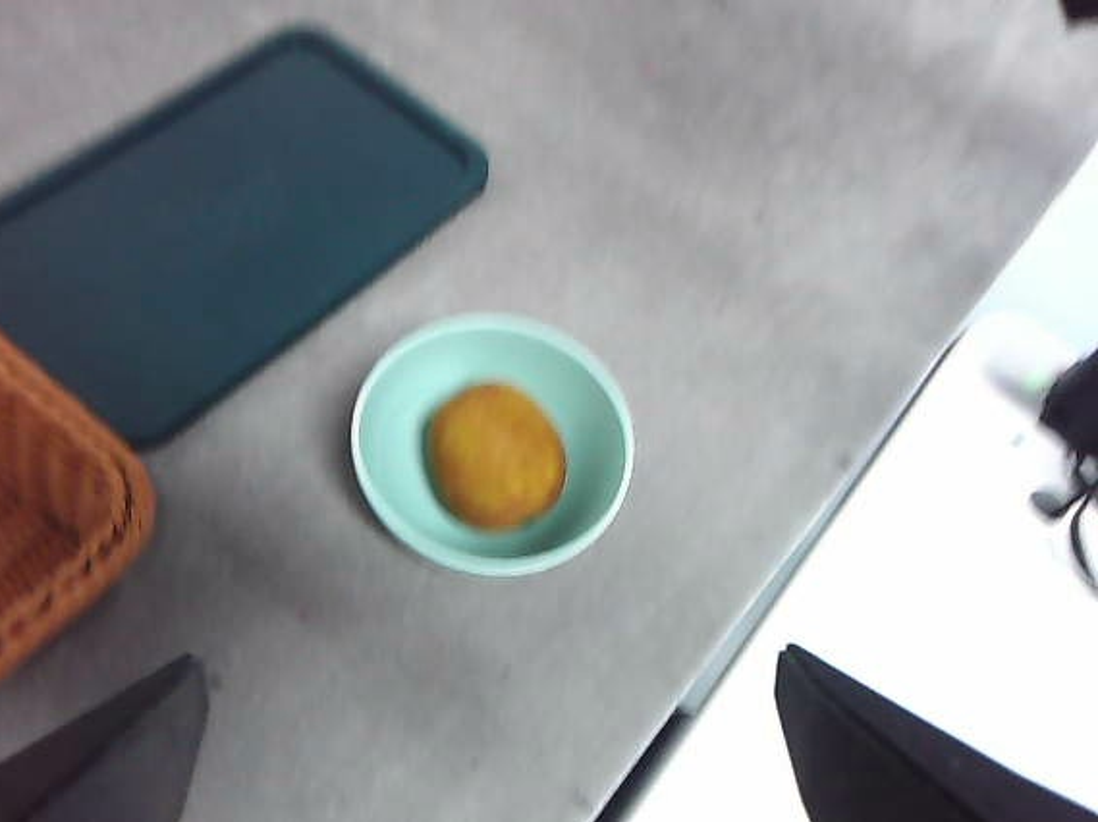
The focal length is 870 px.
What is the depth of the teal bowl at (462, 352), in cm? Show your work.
Physical size: about 12.5 cm
Edge pixels: (352, 445), (631, 445)
Apparent size = 631 - 352 = 279 px
Distance from the camera = focal length * physical size / apparent size = 870 * 12.5 / 279 = 39.0 cm
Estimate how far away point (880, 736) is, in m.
0.094
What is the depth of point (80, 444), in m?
0.331
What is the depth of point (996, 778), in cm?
8.5
